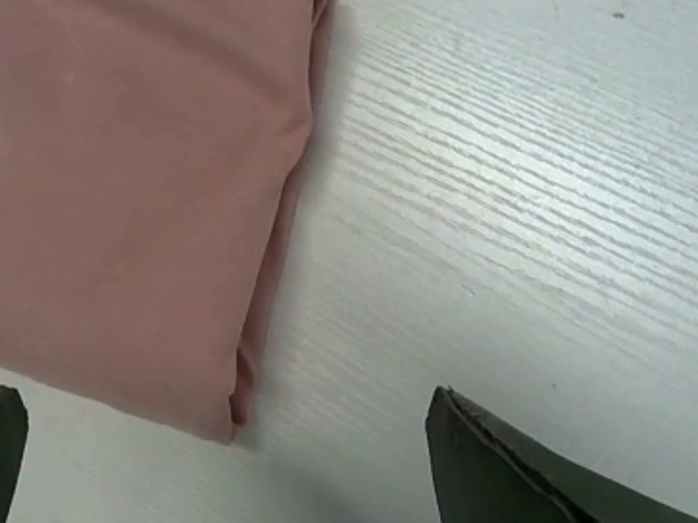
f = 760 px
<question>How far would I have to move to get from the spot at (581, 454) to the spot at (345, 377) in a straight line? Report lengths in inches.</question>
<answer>Around 3.4 inches.</answer>
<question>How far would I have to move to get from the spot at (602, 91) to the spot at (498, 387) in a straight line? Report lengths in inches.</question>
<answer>Around 4.2 inches.</answer>
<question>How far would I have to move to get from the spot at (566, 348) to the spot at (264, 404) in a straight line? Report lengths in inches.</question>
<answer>Around 4.4 inches.</answer>
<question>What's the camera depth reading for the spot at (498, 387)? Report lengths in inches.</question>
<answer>10.6 inches.</answer>
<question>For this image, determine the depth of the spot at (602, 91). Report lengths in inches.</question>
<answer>10.5 inches, roughly.</answer>
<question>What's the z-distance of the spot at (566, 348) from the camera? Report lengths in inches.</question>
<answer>It's about 10.5 inches away.</answer>
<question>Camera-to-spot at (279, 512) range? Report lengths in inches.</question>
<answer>I'd say 11.2 inches.</answer>
